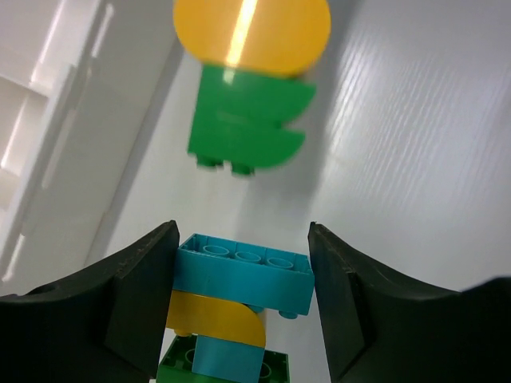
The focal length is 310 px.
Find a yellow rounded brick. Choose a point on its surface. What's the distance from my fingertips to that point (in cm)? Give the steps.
Where the fingertips would meet: pixel (244, 230), depth ≈ 14.9 cm
Yellow rounded brick: pixel (275, 37), depth ≈ 12.1 cm
Ahead = object depth - fingertip depth = 12.1 - 14.9 = -2.8 cm
Right of the fingertips ≈ 1.3 cm
Down from the fingertips ≈ -7.8 cm
Distance = √(ahead² + right² + down²) = √((-2.8)² + 1.3² + (-7.8)²) = 8.4 cm
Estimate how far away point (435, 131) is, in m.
0.22
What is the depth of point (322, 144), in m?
0.23
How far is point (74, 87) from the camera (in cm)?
18.4
